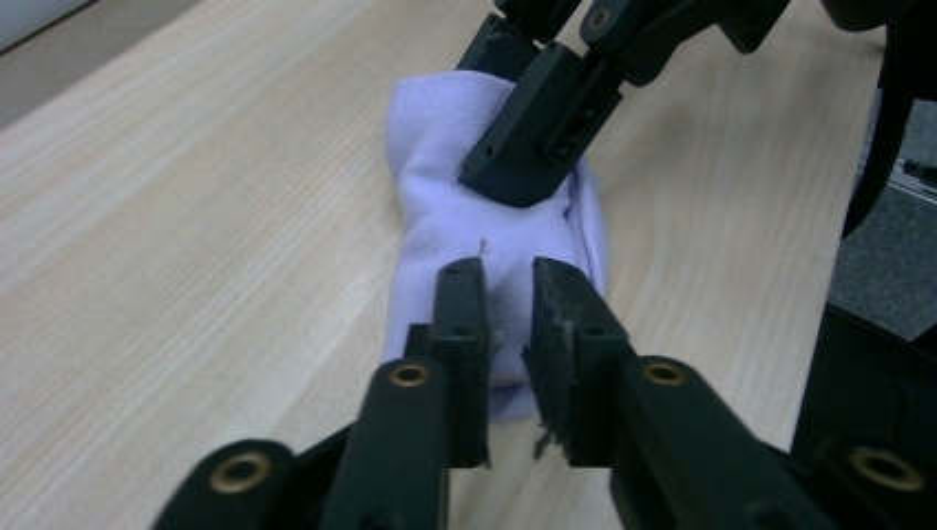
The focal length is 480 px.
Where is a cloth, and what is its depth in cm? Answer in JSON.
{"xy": [460, 226], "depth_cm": 10.6}
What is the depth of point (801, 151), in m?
0.17
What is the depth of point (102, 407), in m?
0.11
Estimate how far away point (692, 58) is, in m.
0.19
